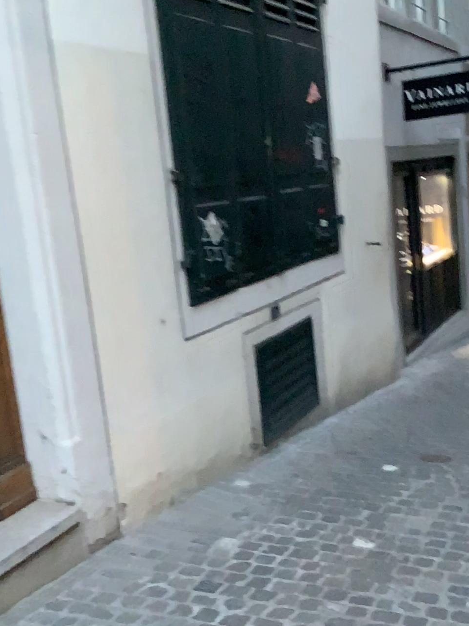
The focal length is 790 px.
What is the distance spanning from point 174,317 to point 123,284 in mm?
463

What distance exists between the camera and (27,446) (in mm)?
3273

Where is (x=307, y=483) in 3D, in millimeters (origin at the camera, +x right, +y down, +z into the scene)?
(381, 891, 4108)

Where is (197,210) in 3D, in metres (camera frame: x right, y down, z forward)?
(-0.19, -0.53, 4.10)

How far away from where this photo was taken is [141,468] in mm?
3669

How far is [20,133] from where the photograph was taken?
305 centimetres

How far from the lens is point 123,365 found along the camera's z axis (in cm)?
355

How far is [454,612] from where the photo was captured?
265 cm

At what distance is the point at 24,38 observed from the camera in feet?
9.93

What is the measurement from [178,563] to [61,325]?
1.06 metres

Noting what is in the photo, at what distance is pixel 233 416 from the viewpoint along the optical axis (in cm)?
445

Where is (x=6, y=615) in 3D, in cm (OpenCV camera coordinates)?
(-80, 106, 281)

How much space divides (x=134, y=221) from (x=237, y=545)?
1500 millimetres

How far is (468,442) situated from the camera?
4.69 metres

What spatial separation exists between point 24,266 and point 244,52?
2.12 metres

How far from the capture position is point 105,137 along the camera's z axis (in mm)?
3428

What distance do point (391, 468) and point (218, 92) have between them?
2.26 meters
